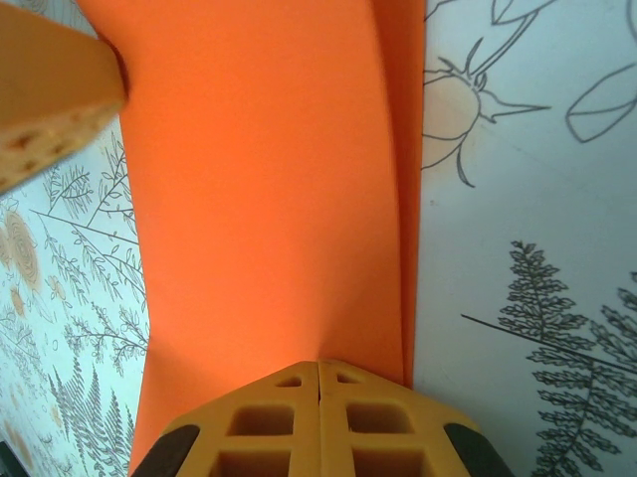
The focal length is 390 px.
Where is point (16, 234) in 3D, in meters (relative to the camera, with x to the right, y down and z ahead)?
(-0.166, -0.002, 0.212)

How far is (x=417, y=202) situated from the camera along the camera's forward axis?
0.067 metres

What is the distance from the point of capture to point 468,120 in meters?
0.059

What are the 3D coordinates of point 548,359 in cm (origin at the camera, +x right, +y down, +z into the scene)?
(3.6, 1.9, 6.1)

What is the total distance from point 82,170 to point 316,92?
4.41 inches

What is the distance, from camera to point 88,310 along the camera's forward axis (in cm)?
17.6

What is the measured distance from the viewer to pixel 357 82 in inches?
2.64

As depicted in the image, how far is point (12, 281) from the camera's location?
0.797 feet

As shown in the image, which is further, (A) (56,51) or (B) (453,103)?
(A) (56,51)

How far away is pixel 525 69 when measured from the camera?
53 mm

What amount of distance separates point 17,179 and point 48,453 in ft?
0.944

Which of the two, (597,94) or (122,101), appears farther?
(122,101)

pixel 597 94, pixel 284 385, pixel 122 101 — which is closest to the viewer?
pixel 597 94

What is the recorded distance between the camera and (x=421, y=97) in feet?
0.205

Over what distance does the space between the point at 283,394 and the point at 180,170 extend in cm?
6.5

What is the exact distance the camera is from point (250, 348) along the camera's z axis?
105 millimetres

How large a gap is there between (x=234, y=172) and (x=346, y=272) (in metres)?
0.037

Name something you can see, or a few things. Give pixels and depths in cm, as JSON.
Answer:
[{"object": "paper", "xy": [260, 190], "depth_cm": 8.9}]
